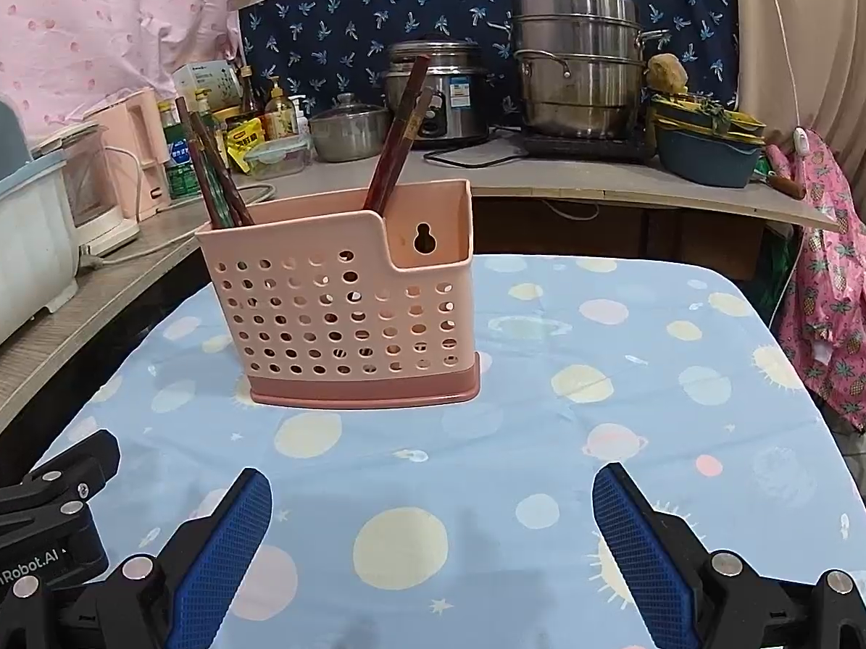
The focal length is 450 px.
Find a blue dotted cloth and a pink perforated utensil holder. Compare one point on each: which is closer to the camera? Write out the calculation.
Blue dotted cloth: at (433, 634), depth ≈ 18.9 cm
Pink perforated utensil holder: at (348, 307), depth ≈ 28.5 cm
Comparison: 18.9 < 28.5
Answer: blue dotted cloth
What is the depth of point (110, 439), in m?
0.14
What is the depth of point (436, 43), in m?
0.81
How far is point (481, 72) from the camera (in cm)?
87.6
